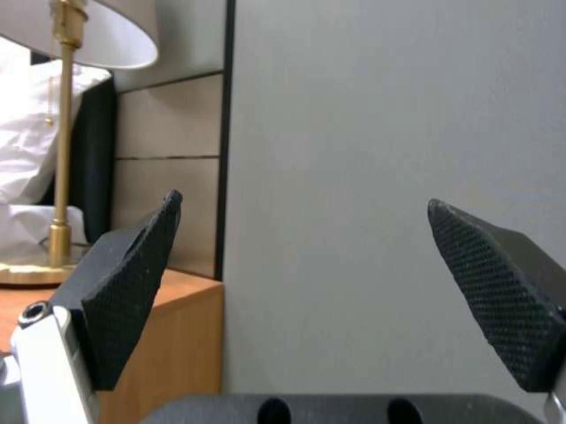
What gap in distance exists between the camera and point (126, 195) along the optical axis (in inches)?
27.61

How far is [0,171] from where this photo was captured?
0.604 metres

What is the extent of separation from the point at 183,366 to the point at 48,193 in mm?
511

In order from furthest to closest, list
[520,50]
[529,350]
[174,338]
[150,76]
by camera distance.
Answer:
[150,76] > [174,338] > [520,50] > [529,350]

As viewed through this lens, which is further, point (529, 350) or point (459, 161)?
point (459, 161)

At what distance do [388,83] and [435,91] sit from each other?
6.2 centimetres

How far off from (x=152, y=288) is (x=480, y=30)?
43.2 centimetres

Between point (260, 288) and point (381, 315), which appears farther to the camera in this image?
point (260, 288)

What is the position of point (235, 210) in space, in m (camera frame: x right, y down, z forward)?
(-0.092, -0.002, 0.540)

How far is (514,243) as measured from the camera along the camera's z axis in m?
0.086

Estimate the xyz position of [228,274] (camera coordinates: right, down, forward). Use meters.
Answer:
(-0.107, 0.090, 0.549)

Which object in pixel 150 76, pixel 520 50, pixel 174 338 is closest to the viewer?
pixel 520 50

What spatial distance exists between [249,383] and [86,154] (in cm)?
57.0

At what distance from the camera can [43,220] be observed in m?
0.647

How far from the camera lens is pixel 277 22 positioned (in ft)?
1.622

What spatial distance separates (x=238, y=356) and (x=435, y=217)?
488mm

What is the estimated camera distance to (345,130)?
0.437 meters

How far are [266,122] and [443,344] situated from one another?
0.371 m

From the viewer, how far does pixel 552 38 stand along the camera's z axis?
323mm

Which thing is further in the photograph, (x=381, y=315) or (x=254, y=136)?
(x=254, y=136)

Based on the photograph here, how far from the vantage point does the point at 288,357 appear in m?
0.486

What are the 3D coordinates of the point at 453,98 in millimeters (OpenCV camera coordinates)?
(219, -110, 369)

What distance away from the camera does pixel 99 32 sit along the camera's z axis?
0.608 m
